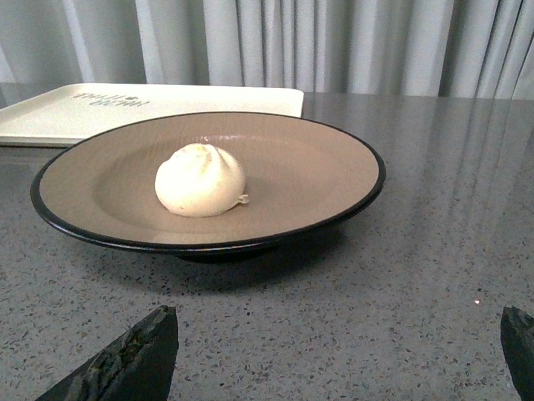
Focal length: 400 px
the bun at <200, 181> left or right of hand = left
the plate at <308, 168> left-right offset = 0.001 m left
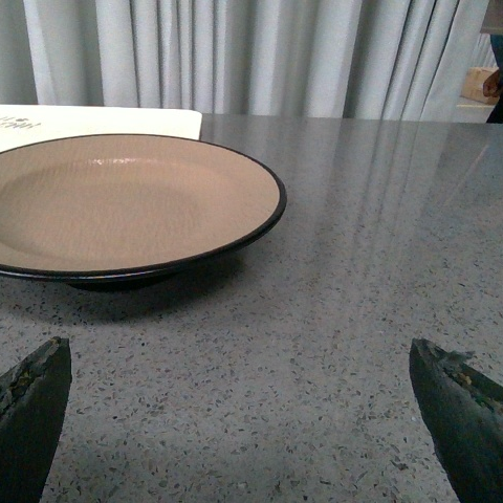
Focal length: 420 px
the black-rimmed beige plate at <108, 202> left or right of hand = left
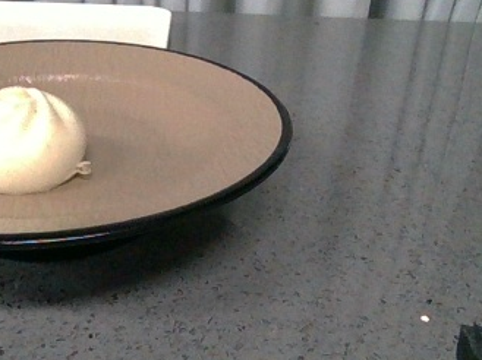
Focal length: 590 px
the cream-white bun at <21, 139> left or right of hand = left
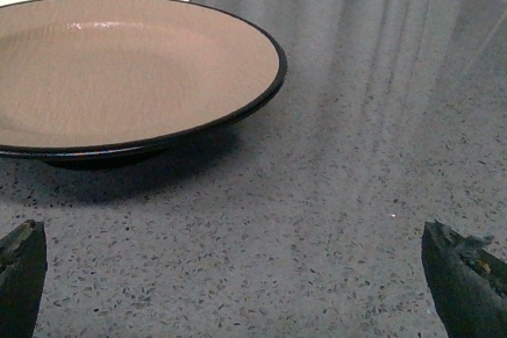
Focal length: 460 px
the plate at <83, 69> left or right of hand = left
